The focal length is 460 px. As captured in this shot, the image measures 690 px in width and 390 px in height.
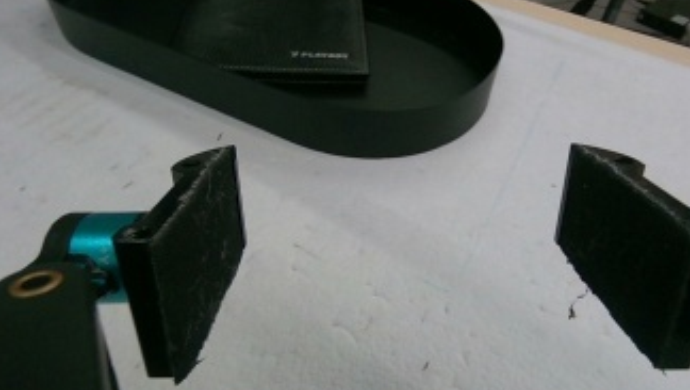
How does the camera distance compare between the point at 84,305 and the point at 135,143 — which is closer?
the point at 84,305

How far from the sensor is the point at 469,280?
18.5cm

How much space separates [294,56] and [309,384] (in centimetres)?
18.0

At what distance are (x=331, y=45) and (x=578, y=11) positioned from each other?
789 millimetres

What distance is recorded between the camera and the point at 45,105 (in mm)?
249

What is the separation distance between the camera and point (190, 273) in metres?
0.088

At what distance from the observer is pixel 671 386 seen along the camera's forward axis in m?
0.157

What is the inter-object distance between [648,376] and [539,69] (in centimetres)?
19.9

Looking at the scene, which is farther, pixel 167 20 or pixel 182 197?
pixel 167 20

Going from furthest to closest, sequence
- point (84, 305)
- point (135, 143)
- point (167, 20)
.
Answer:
point (167, 20) → point (135, 143) → point (84, 305)

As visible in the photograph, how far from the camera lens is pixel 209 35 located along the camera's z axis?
0.900 ft

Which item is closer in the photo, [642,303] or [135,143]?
[642,303]

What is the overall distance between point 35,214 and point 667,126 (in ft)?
1.071

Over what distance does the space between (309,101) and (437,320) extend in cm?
11.1

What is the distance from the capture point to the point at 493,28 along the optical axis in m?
0.268

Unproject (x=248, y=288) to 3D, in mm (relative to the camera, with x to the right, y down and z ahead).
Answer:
(-37, 36, 179)

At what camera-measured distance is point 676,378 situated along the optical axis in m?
0.159

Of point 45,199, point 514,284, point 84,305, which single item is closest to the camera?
point 84,305

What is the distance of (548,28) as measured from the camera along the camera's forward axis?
13.06 inches

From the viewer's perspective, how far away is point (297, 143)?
235 millimetres

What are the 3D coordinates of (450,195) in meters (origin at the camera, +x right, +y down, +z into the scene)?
(0.050, 0.000, 0.216)

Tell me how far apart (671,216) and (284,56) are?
224 millimetres

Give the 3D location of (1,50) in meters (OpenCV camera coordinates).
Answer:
(-0.205, -0.086, 0.284)
